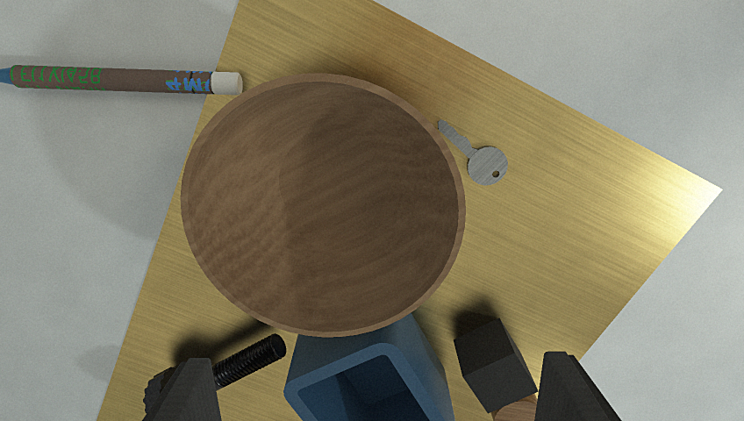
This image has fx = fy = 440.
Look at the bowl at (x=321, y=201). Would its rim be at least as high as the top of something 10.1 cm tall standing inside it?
nope

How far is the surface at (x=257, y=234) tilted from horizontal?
approx. 53 deg

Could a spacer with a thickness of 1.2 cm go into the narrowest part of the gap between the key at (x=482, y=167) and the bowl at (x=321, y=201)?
yep

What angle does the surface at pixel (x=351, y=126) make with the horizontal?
approx. 45 deg

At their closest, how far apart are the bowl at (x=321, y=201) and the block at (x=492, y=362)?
approx. 7.1 cm

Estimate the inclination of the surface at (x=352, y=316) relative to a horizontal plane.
approx. 74 deg

